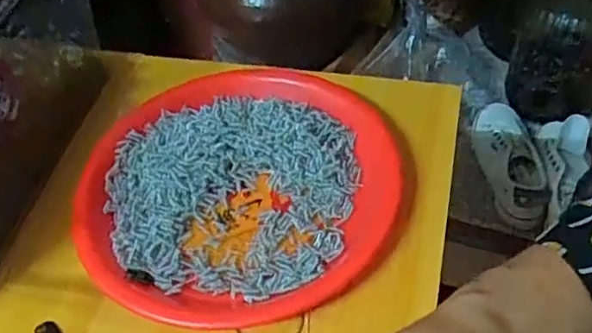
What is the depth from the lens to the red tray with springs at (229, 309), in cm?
44.1
